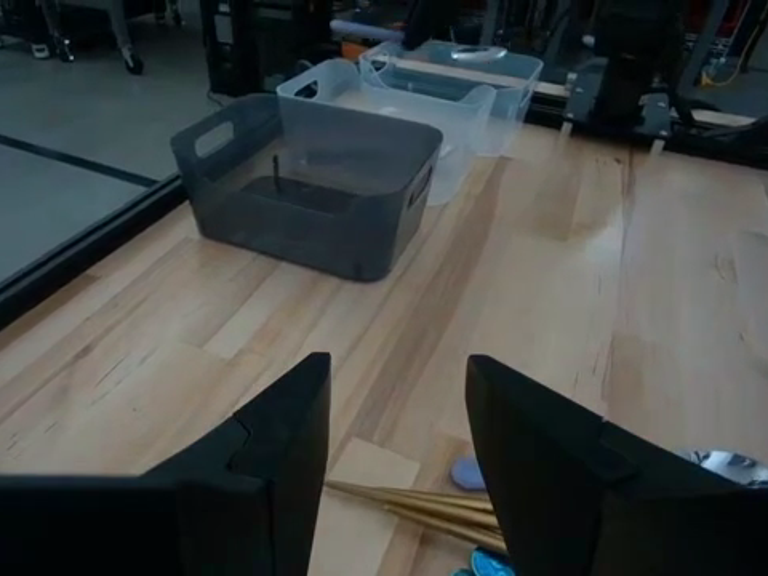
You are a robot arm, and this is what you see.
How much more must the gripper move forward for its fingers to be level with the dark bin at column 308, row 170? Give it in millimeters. 433 millimeters
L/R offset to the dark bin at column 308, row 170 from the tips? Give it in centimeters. left by 6.2 centimeters
